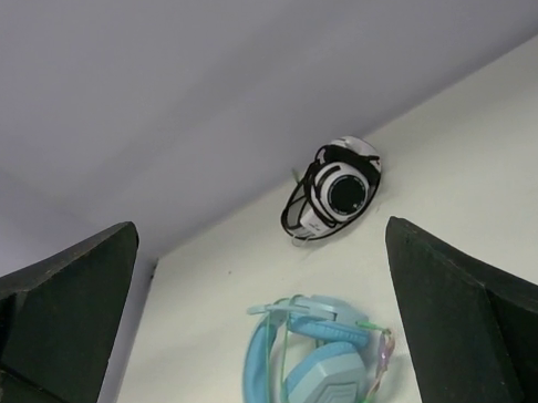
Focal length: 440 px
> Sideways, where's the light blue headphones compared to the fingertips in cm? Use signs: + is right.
6
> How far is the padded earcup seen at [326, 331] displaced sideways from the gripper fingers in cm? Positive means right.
7
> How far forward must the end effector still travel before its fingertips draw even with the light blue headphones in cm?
4
